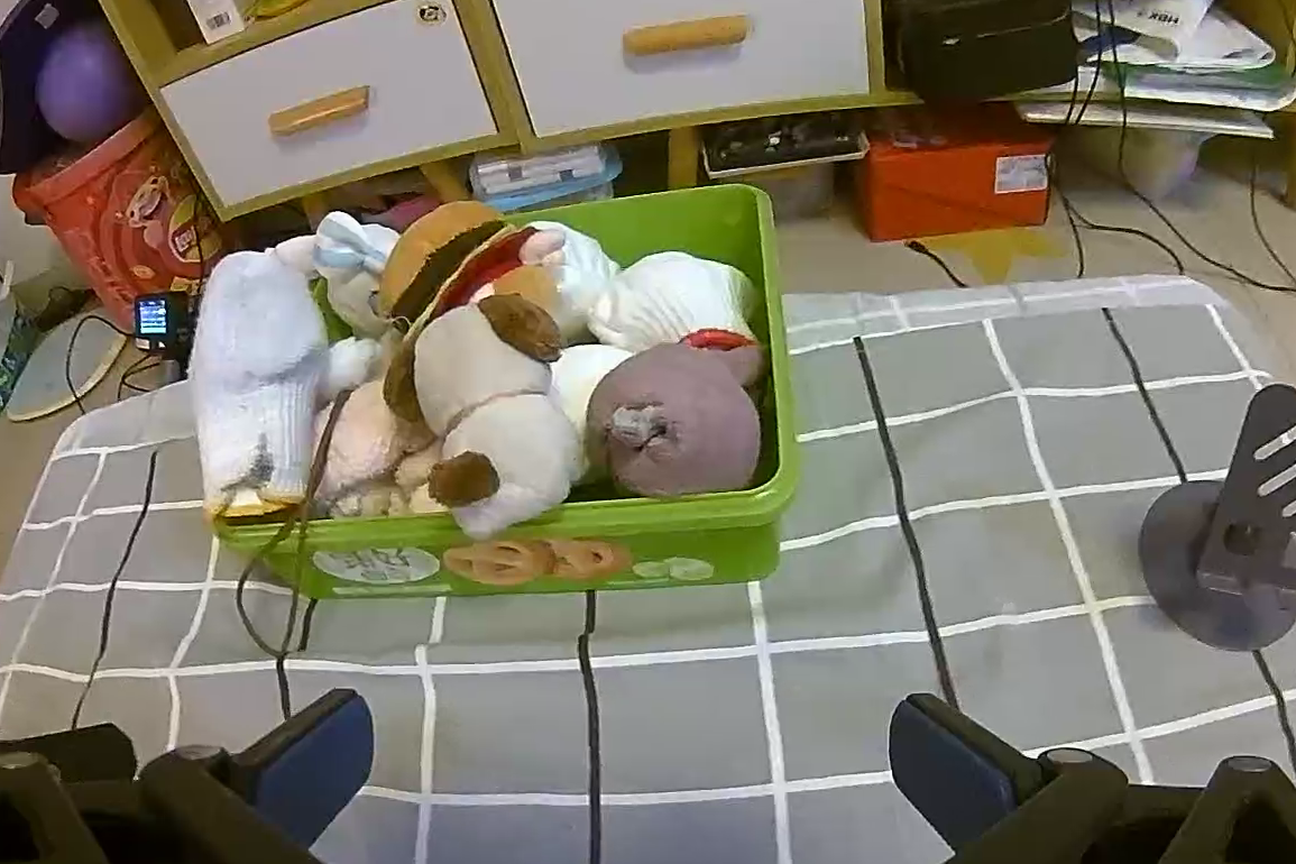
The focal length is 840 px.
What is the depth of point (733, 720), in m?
0.309
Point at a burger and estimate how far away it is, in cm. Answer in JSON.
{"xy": [444, 257], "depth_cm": 32.6}
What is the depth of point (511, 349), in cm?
29.1
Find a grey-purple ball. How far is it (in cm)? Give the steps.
Location: (680, 425)
Opposite edges: (586, 423), (760, 415)
Apparent size = √((760 − 586)² + (423 − 415)²) = 174 px
Physical size ≈ 6.3 cm
Distance from the camera = focal length × physical size ÷ apparent size = 840 × 6.3 ÷ 174 = 30.4 cm
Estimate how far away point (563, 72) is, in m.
0.768
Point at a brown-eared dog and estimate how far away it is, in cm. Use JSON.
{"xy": [489, 403], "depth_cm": 28.5}
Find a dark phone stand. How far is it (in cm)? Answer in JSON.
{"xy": [1241, 538], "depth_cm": 24.4}
